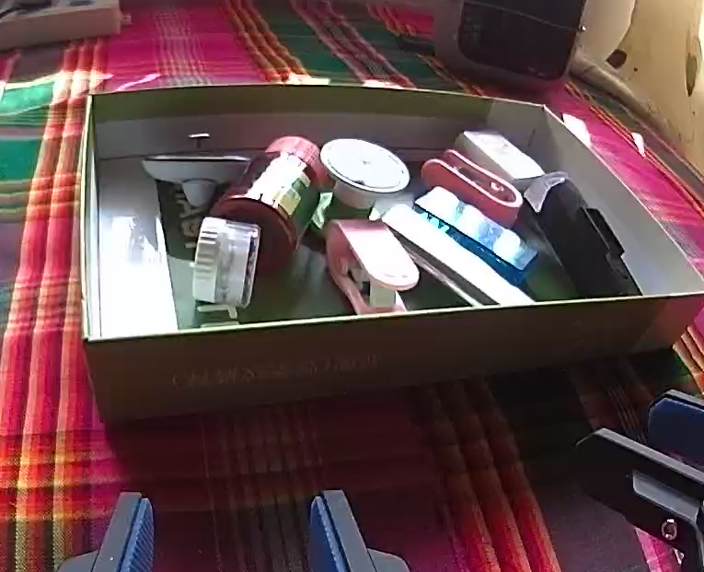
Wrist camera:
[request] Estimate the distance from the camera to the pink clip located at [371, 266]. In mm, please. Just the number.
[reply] 179
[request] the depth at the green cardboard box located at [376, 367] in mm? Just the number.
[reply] 166
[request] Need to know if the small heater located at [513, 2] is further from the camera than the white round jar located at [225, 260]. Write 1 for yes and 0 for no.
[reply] 1
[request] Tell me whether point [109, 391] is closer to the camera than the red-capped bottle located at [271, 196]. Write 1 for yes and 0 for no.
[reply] 1
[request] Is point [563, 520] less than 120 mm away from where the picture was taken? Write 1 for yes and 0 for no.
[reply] 0
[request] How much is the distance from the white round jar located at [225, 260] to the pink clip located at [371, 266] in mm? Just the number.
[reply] 45
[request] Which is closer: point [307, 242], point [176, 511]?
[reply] point [176, 511]
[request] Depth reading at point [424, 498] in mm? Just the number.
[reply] 154
